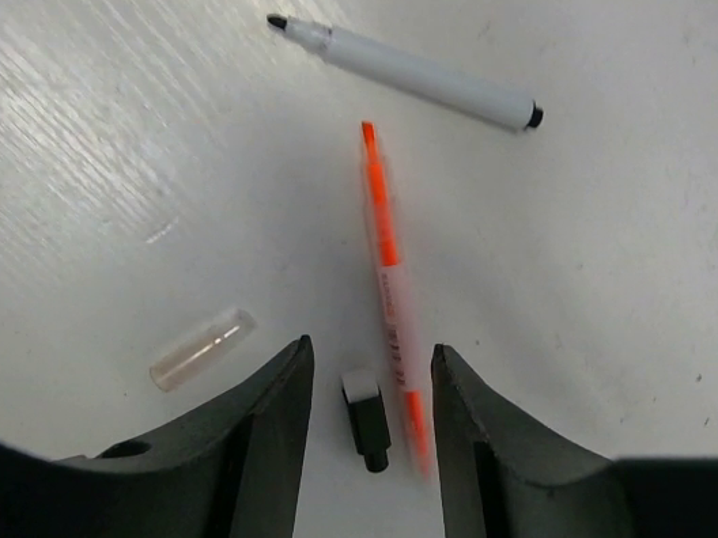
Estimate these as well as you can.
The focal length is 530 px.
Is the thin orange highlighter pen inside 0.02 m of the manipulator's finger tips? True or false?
False
